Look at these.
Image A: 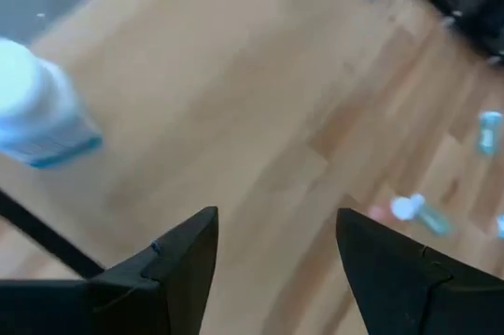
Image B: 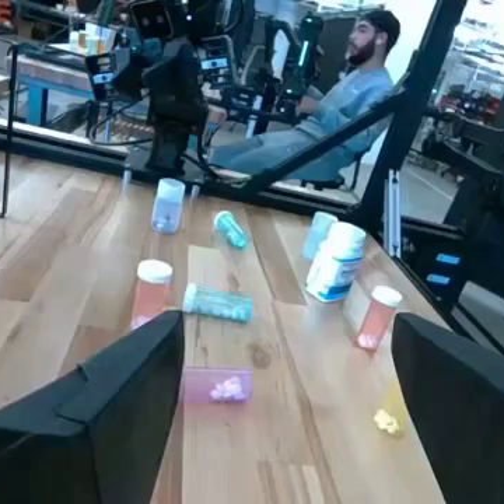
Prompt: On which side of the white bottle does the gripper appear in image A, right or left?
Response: right

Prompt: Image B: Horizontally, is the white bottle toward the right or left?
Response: right

